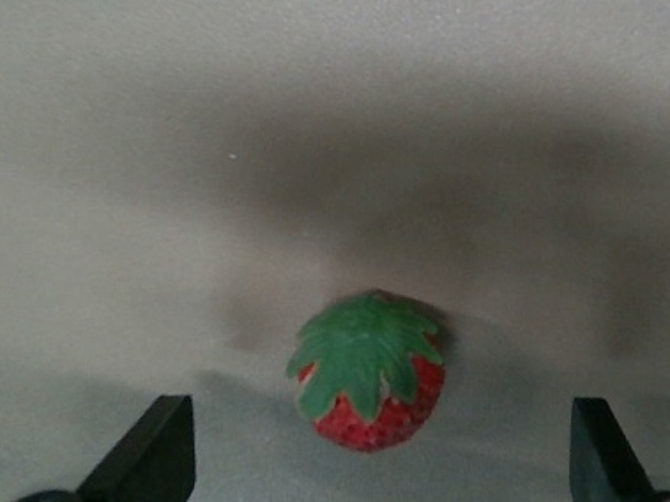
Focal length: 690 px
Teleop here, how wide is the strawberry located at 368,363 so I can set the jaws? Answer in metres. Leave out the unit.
0.030
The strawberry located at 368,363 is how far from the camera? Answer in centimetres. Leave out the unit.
13.7
